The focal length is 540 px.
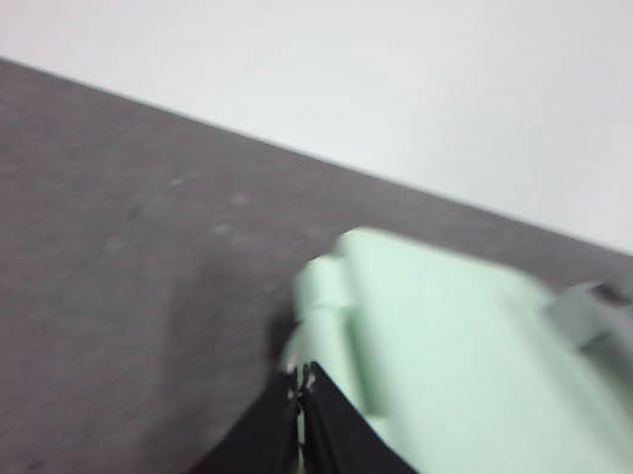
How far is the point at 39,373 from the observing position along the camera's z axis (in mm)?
283

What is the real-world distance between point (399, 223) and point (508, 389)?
0.391m

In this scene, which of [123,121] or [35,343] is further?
[123,121]

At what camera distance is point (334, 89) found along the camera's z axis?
0.711m

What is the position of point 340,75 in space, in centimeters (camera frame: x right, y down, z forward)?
(3.0, -20.7, 70.3)

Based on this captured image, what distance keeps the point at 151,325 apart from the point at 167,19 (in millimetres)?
432

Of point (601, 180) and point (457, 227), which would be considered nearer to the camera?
point (457, 227)

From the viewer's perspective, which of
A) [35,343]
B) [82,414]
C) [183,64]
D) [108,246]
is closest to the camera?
[82,414]

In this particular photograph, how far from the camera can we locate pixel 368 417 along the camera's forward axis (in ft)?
0.788

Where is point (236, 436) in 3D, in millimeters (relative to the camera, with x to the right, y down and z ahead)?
(-13, 32, 87)

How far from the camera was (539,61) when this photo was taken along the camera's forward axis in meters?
0.731

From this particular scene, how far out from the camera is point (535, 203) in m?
0.843

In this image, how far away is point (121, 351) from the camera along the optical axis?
0.319m

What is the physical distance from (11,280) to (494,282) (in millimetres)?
318

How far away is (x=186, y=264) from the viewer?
42.2cm

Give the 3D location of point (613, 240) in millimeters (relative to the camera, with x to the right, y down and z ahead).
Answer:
(480, 6, 902)

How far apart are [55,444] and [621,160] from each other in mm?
836

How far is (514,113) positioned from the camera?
2.504 feet

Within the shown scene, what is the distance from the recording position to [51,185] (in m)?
0.449

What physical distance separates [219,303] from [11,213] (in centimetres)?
16.5

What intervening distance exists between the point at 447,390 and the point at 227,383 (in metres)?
0.137

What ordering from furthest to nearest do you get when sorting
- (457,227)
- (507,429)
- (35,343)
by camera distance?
(457,227)
(35,343)
(507,429)

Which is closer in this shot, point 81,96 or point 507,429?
point 507,429
